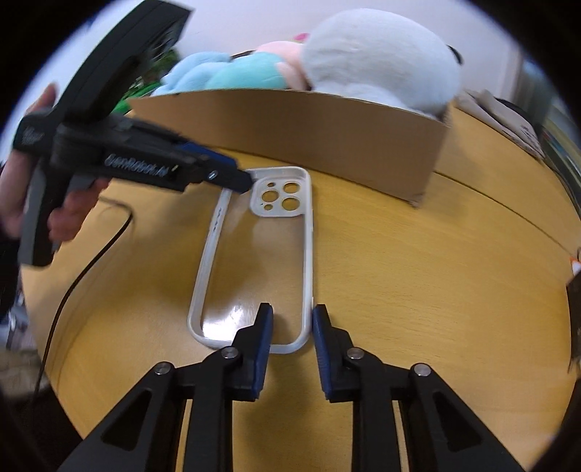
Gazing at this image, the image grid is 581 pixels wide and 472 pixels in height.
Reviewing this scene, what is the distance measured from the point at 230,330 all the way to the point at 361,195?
5.76 inches

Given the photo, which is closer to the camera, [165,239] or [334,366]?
[334,366]

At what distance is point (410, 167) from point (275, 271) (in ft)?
0.402

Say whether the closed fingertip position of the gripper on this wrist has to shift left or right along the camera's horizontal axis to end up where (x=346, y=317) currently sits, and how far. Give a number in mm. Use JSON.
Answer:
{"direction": "right", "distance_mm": 32}

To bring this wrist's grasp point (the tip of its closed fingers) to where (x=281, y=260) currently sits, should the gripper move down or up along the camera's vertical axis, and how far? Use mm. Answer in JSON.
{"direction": "up", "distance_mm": 31}

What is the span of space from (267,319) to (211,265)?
2.72 inches

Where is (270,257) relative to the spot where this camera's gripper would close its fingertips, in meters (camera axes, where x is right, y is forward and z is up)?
(-0.015, 0.023, 0.033)

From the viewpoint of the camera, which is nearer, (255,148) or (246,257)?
(246,257)

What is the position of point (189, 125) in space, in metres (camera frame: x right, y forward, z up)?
(-0.118, 0.211, 0.147)

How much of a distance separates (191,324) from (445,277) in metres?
0.176

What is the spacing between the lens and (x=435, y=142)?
0.113 meters

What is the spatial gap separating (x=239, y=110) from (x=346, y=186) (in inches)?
4.69

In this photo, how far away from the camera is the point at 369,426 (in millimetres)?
43

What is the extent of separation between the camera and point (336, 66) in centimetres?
12.4

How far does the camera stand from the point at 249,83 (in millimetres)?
164

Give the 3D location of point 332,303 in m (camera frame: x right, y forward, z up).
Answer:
(0.025, 0.132, -0.032)

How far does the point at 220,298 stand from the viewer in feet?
0.453

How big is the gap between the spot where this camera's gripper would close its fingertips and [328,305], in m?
0.022

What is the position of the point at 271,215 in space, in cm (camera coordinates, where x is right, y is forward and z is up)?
(-1.5, 17.1, 2.8)

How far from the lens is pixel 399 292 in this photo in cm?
13.2

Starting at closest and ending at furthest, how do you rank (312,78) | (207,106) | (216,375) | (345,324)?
(216,375) → (345,324) → (312,78) → (207,106)

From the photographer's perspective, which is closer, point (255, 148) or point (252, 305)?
point (252, 305)

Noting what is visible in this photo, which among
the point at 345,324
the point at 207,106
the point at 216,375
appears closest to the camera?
the point at 216,375

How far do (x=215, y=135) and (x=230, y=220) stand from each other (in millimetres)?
113

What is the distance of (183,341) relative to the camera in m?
0.123

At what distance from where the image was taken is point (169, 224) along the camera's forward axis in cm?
17.9

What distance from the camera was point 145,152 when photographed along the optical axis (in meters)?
0.085
